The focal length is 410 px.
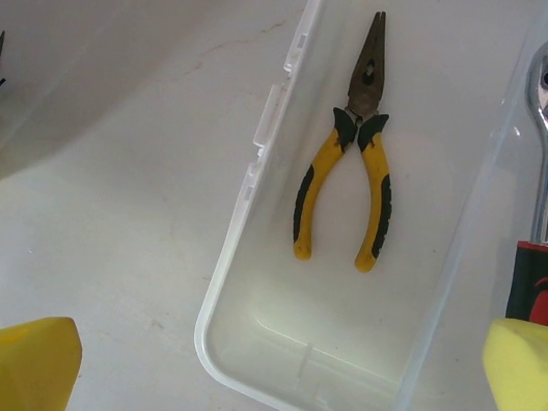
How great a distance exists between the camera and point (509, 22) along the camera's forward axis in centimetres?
23.9

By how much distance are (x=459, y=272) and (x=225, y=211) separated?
0.152 m

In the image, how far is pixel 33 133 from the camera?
313 millimetres

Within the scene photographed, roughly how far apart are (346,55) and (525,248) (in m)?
0.160

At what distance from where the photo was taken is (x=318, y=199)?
26.2 centimetres

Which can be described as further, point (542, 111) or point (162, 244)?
point (162, 244)

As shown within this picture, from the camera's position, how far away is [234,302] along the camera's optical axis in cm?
27.6

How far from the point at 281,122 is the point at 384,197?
0.275ft

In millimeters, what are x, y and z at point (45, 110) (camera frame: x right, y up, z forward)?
(-176, 73, 311)

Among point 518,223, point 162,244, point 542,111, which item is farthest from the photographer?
point 162,244

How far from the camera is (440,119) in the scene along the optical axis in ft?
0.808

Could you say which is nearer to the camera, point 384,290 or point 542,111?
point 542,111

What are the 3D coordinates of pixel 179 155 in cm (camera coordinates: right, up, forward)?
(-6.7, 3.6, 28.7)

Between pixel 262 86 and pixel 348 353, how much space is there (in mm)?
183

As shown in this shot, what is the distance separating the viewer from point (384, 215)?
24.4 cm

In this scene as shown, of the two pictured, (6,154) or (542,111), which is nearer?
(542,111)

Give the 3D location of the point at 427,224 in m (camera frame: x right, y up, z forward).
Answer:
(0.093, -0.012, 0.247)

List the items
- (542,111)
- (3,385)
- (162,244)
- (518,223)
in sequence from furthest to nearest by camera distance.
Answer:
(162,244)
(518,223)
(542,111)
(3,385)

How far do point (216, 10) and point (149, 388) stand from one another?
0.885 ft

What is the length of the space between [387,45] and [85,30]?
22.4cm

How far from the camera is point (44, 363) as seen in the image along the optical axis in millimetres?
83

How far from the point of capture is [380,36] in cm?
25.2

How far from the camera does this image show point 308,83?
265 mm
